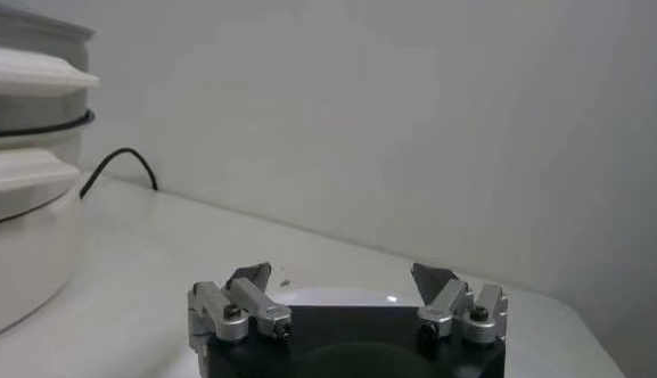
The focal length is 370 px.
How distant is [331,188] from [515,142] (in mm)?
243

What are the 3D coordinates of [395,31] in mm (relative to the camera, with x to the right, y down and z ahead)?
(84, -197, 462)

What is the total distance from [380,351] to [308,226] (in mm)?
417

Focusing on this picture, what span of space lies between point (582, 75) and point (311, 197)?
14.38 inches

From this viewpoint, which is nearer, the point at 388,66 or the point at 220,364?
the point at 220,364

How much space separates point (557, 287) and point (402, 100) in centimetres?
31.7

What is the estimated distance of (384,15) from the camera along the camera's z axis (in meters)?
0.462

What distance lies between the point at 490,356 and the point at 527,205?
38.9cm

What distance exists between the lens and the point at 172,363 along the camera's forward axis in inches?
10.70

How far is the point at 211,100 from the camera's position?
54.4cm

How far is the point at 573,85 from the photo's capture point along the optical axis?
42.9cm

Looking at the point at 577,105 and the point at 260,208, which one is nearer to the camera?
the point at 577,105

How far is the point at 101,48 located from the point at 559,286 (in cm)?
74.8

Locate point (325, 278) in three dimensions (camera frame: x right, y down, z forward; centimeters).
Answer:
(-0.4, 10.2, 42.9)

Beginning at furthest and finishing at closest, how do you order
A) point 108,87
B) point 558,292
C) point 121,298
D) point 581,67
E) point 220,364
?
point 108,87, point 558,292, point 581,67, point 121,298, point 220,364

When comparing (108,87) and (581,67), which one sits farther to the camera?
(108,87)

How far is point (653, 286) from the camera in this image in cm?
46.0

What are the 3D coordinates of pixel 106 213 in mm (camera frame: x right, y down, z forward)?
(-293, 32, 486)

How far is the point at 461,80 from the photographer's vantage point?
45.6 cm

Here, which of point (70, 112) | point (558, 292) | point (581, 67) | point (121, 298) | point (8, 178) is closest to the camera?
point (8, 178)

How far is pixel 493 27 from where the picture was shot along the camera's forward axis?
0.435 metres

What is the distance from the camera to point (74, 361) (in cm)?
25.7

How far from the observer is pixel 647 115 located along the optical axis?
41.9 centimetres
